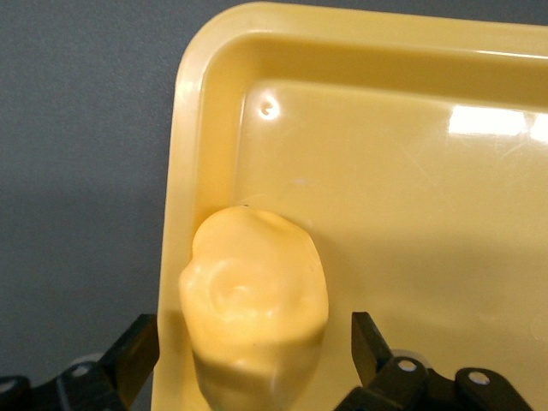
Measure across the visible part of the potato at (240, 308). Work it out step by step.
Real size ≈ 6.1 cm
Opposite edges: (181, 308), (328, 308)
Size in the image = 328 − 181 = 147 px
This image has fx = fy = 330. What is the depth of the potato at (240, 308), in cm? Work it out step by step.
Depth = focal length × real size ÷ size in the image = 330 × 6.1 ÷ 147 = 13.7 cm
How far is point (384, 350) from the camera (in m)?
0.116
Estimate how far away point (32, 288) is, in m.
0.197
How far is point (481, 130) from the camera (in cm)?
16.3
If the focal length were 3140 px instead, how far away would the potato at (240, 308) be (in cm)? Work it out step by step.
Depth = focal length × real size ÷ size in the image = 3140 × 6.1 ÷ 147 = 130.3 cm
